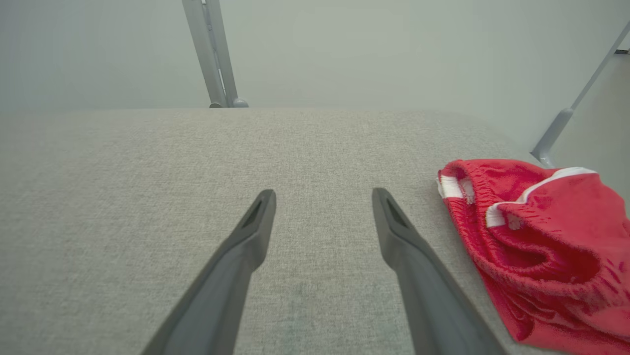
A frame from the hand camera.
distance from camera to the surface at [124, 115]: 329 mm.
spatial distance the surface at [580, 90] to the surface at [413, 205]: 809 mm.
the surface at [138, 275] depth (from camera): 154 mm.
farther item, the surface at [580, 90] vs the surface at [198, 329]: The surface at [580, 90].
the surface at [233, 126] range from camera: 305 mm.
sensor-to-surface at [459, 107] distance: 667 mm.
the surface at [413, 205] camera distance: 209 mm.
